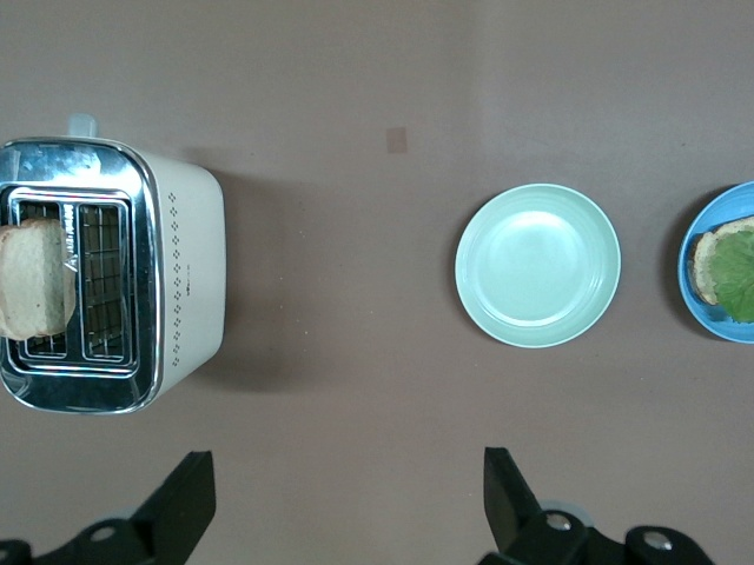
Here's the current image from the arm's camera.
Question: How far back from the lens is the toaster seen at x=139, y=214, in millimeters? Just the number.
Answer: 388

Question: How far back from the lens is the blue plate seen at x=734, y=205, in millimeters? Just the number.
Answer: 547

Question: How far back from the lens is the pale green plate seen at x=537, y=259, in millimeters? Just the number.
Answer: 563

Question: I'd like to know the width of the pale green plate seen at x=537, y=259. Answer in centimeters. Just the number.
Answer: 19.8

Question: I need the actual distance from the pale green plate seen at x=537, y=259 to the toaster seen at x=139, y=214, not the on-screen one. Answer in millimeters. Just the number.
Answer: 438

